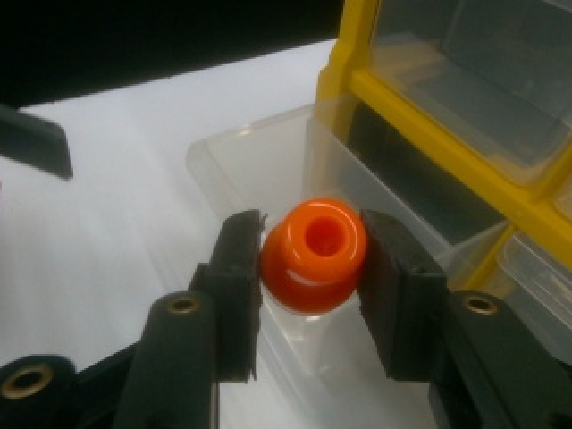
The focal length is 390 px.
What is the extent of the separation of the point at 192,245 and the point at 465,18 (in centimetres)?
21.5

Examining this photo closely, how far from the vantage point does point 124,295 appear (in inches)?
9.95

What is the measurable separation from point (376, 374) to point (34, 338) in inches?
8.11

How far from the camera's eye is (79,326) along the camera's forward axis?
23.7cm

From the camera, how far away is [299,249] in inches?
3.23

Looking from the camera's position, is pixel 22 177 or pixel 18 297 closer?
pixel 18 297

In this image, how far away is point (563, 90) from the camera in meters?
0.148

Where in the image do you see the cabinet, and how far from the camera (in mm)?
[449, 126], 193 mm

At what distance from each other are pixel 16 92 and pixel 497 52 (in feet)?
1.422

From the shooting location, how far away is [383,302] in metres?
0.080

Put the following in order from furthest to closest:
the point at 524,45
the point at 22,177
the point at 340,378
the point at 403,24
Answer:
the point at 22,177 > the point at 340,378 > the point at 403,24 > the point at 524,45

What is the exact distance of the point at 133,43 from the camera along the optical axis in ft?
1.358

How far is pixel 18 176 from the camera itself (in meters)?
0.321

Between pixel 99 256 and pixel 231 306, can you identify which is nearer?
pixel 231 306

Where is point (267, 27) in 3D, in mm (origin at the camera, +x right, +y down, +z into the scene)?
(-23, -231, 478)

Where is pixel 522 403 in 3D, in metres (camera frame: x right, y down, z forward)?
(0.029, 0.023, 0.048)

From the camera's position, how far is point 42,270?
0.262m

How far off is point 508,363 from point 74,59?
461 millimetres
